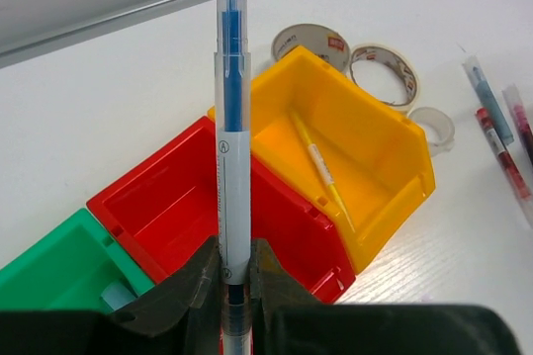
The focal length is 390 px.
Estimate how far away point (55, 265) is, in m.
0.29
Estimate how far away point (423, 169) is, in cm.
33.5
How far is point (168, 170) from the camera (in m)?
0.32
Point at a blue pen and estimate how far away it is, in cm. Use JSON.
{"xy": [232, 71], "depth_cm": 10.7}
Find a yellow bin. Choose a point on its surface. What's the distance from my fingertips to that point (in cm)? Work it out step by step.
Where the fingertips would meet: pixel (236, 245), depth ≈ 14.9 cm
Yellow bin: pixel (373, 148), depth ≈ 35.8 cm
Ahead = object depth − fingertip depth = 35.8 − 14.9 = 20.9 cm
Right of the fingertips ≈ 11.8 cm
Down from the fingertips ≈ -6.6 cm
Distance = √(ahead² + right² + down²) = √(20.9² + 11.8² + (-6.6)²) = 24.9 cm
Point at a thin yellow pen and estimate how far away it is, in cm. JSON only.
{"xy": [301, 128], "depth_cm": 40.2}
